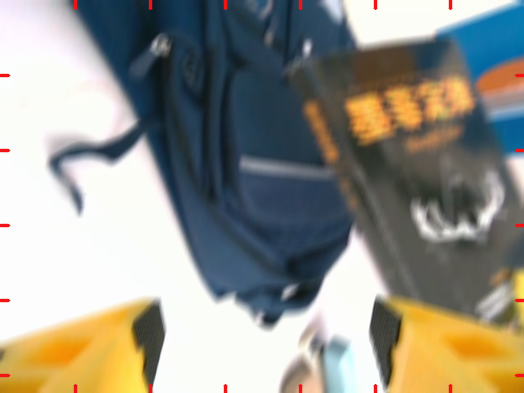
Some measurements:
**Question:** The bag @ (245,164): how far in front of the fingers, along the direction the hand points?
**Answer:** Around 20.9 centimetres.

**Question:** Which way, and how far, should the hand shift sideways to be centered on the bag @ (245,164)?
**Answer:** Left 1.8 centimetres.

